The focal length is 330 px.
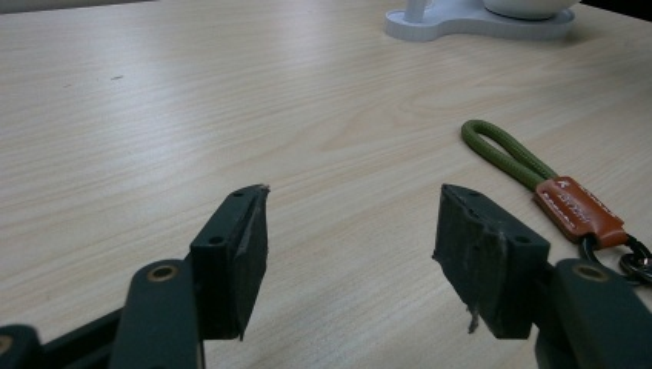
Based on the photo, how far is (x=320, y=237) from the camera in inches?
5.97

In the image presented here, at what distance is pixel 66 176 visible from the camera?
171 millimetres

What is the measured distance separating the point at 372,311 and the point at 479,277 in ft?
0.19

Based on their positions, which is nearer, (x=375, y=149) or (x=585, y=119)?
(x=375, y=149)

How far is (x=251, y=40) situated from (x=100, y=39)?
0.14m

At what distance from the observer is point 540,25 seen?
0.35 m

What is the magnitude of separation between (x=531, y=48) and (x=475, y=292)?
1.175 ft

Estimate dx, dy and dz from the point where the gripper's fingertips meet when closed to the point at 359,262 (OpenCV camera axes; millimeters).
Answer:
(5, 26, 30)

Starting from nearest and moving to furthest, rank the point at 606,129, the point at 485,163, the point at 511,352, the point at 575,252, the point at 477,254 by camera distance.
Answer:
the point at 477,254
the point at 511,352
the point at 575,252
the point at 485,163
the point at 606,129

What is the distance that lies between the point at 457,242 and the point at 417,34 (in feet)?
0.99

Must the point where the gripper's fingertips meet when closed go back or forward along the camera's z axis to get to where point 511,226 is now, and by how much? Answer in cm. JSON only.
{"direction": "back", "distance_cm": 3.9}

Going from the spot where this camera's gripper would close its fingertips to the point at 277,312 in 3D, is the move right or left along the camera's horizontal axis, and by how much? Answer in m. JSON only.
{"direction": "left", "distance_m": 0.028}

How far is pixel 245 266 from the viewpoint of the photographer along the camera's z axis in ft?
0.25

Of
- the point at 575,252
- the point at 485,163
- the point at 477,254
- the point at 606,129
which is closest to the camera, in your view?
the point at 477,254

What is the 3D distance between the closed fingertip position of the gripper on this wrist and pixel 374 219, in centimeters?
5.1

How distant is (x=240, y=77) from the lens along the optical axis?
0.26 metres

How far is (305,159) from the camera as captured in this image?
192mm

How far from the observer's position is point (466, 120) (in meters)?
0.23

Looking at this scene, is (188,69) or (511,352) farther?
(188,69)

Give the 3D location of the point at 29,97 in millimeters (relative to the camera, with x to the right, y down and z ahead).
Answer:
(-200, -59, 224)

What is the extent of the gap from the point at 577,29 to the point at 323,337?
474mm

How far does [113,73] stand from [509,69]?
0.34 metres

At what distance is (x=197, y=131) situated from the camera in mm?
205

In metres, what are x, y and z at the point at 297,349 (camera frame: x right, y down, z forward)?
(-0.010, 0.057, 0.116)

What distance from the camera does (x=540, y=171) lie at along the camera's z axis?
0.605 ft

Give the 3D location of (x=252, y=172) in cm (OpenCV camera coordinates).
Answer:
(-4.0, -0.6, 18.1)

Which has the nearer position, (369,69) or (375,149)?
(375,149)
